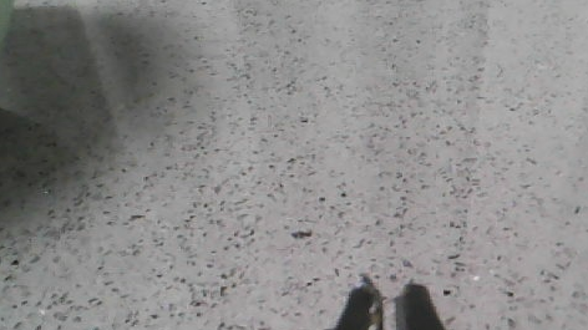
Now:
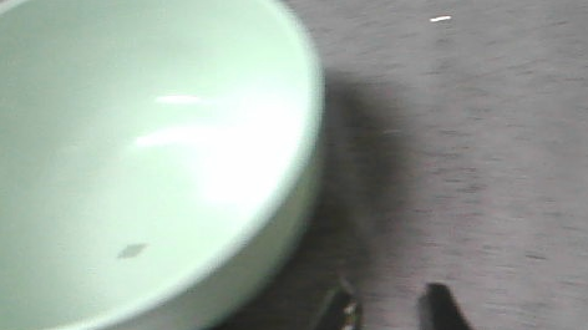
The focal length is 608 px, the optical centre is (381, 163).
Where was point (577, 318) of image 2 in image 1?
[341, 157]
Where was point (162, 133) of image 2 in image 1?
out of view
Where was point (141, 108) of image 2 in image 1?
out of view
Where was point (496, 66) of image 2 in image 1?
out of view
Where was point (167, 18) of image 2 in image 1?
out of view
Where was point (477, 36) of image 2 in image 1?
out of view
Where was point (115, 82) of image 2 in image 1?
out of view
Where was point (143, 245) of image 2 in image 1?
out of view
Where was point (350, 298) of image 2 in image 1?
on the gripper
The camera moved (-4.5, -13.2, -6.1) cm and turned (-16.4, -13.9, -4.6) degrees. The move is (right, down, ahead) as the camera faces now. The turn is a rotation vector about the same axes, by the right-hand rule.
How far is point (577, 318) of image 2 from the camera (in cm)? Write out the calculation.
In image 1: (341, 157)
Lens distortion: small
Corrected for the turn = (341, 157) rotated by (16.4, 13.9, 4.6) degrees = (500, -22)
Shift in y = -22 - 318 = -340 px
Pixels from centre = -22 - 163 = -185 px
Depth = (focal length * move down - pixels from centre * move ahead) / shift = (608 * (-13.2) - (-185) * (-6.1)) / (-340) = (-8025.6 - 1128.5) / (-340) = -9154.1 / (-340) = 26.9 cm
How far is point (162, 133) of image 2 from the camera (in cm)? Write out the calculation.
In image 1: out of view, so can't triangulate
Depth ≈ 33.6 cm
